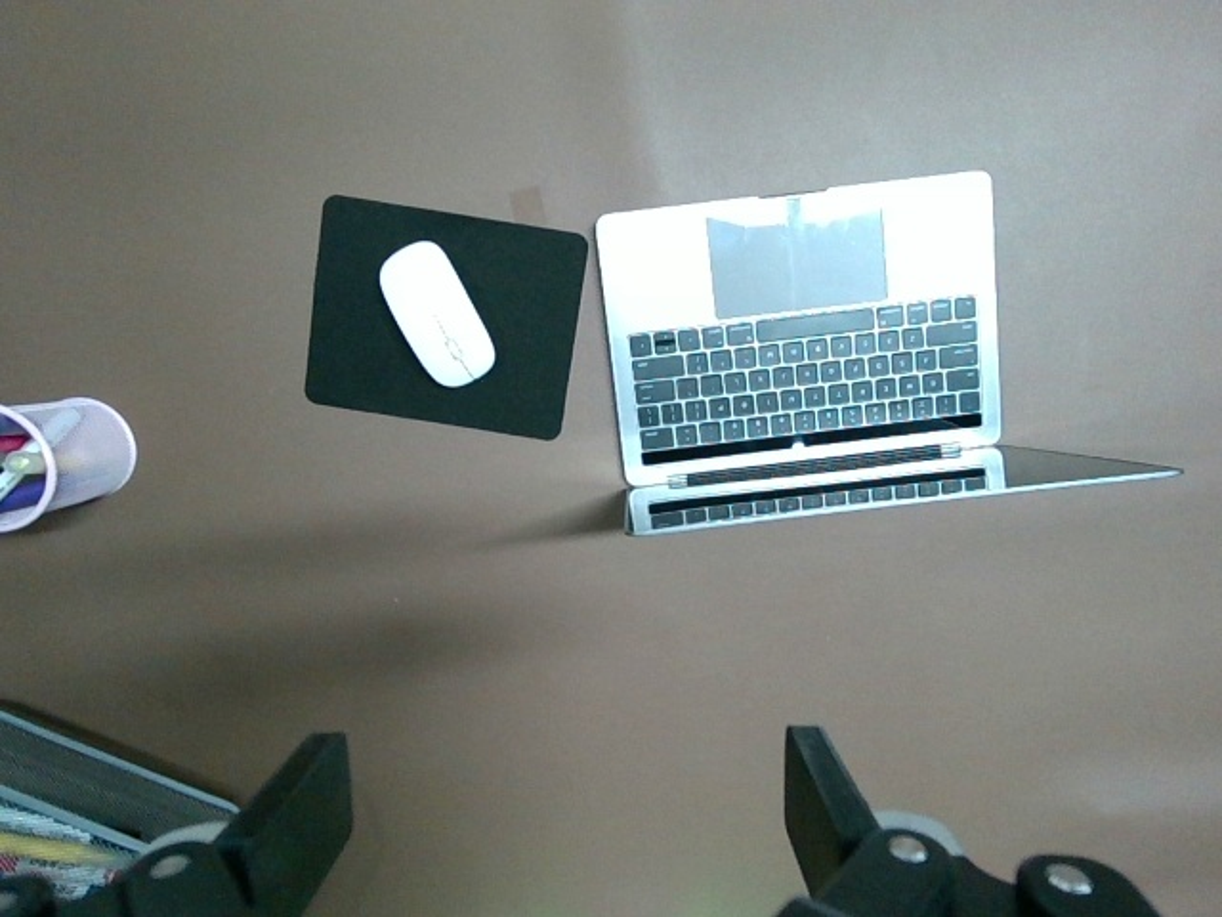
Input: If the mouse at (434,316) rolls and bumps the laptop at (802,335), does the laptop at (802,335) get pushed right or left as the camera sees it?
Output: Right.
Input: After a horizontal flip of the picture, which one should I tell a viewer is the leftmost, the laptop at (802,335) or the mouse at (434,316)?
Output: The laptop.
